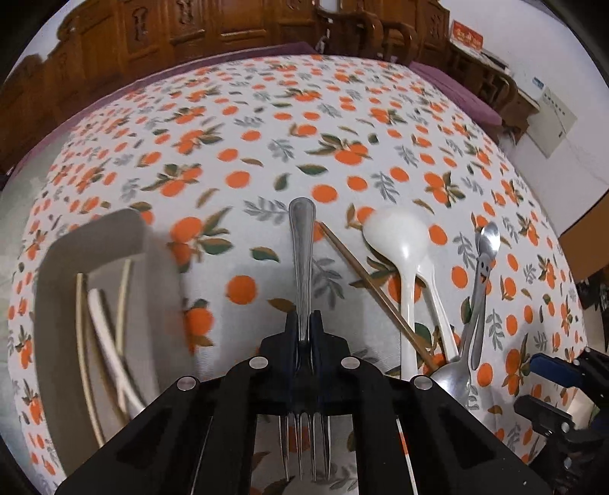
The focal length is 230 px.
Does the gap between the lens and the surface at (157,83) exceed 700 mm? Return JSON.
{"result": false}

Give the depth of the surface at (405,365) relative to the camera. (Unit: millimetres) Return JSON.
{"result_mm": 137}

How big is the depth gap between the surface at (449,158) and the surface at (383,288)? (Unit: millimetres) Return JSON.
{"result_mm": 80}

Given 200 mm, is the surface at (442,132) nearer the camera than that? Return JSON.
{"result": false}

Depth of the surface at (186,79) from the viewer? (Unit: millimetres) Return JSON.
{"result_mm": 316}

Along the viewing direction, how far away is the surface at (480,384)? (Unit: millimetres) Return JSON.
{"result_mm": 130}

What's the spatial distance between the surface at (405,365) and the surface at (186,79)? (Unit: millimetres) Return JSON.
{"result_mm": 554}

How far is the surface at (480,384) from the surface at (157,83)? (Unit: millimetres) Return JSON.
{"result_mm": 687}

